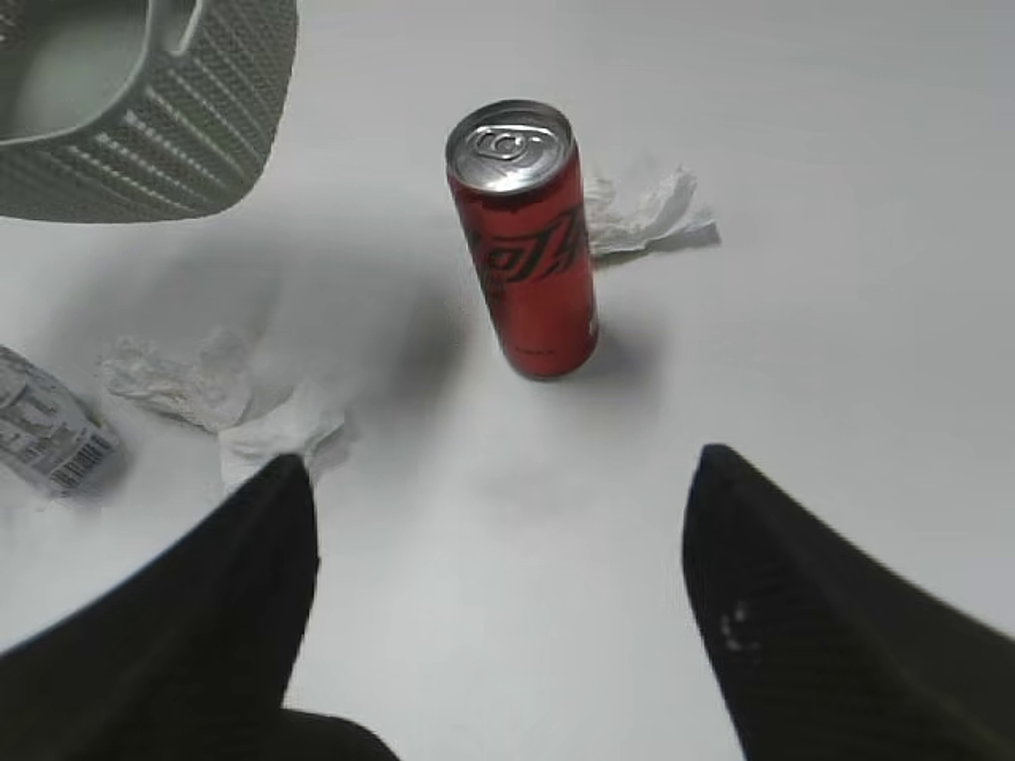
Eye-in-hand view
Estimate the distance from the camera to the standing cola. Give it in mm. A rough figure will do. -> 320 mm
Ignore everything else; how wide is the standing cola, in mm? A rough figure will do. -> 53 mm
